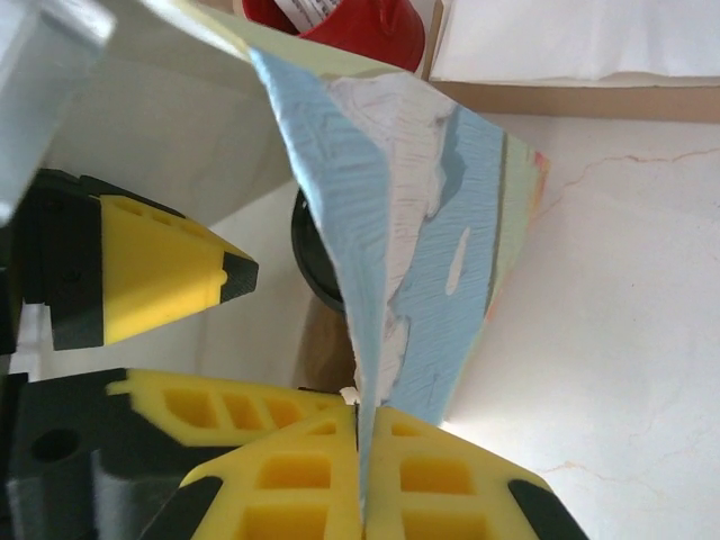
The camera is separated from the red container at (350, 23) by 28.5 cm.
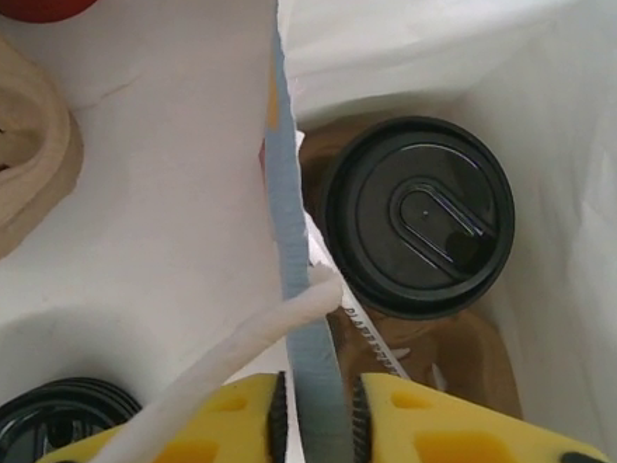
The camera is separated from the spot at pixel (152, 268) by 33.3 cm.
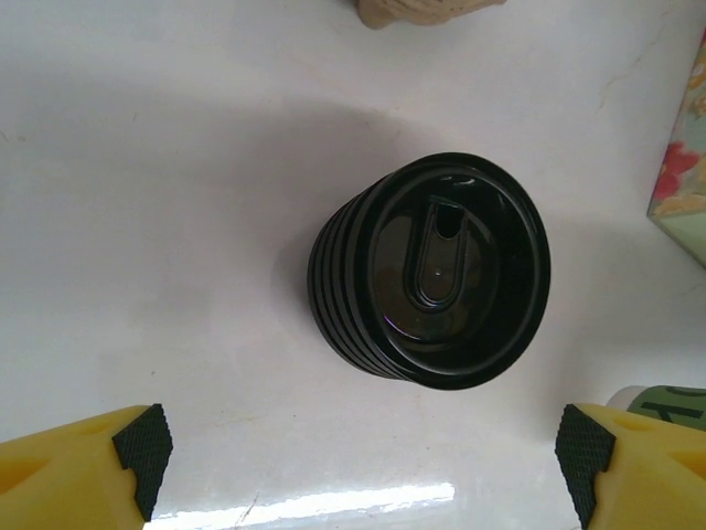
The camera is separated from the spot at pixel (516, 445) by 24.8 cm.
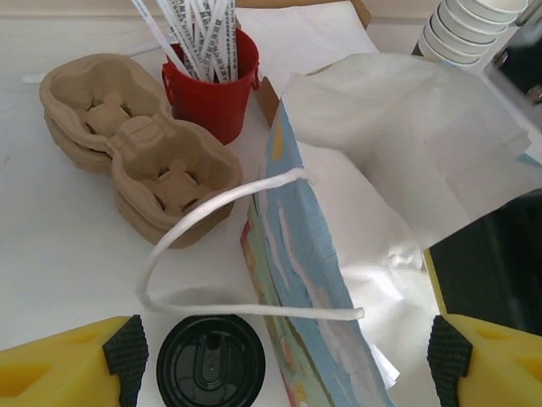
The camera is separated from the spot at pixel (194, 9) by 41.0 cm.
